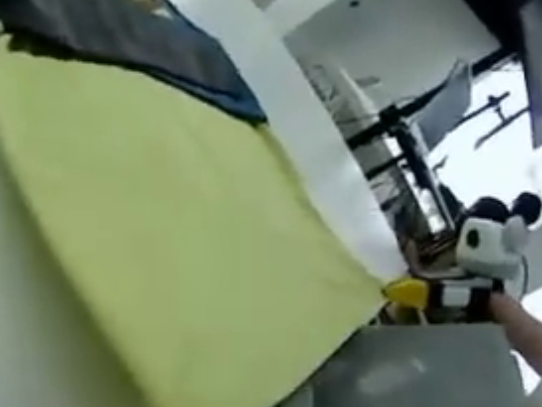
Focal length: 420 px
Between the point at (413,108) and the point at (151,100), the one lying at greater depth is the point at (413,108).
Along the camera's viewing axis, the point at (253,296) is 24.9 cm out.
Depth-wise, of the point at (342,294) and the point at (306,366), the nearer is the point at (306,366).
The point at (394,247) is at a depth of 84.8 cm.
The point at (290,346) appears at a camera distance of 26.0 cm.
